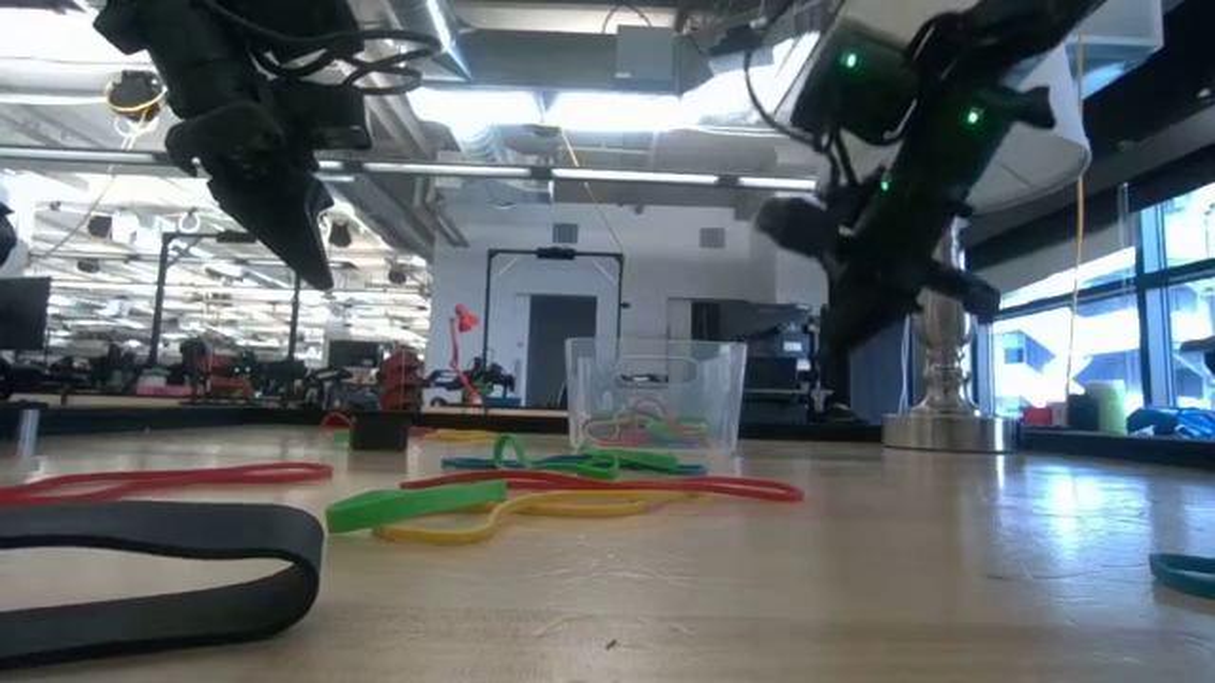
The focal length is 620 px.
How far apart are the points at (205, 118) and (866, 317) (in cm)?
44.2
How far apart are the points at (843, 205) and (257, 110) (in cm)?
39.7
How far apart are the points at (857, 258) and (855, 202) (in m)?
0.054
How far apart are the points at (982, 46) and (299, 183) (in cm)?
45.0
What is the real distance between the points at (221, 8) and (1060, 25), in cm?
53.9
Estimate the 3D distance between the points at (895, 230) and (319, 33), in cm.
41.9
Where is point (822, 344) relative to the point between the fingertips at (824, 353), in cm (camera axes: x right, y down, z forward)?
-0.4, -0.8, -0.6
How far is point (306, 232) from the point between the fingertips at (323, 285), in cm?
3.8
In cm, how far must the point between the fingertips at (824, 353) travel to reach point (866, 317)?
4.7
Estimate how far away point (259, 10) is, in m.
0.407
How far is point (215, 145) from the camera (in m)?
0.338
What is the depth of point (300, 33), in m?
0.425
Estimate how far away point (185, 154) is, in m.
0.335
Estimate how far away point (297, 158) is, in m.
0.449
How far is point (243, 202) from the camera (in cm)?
39.9
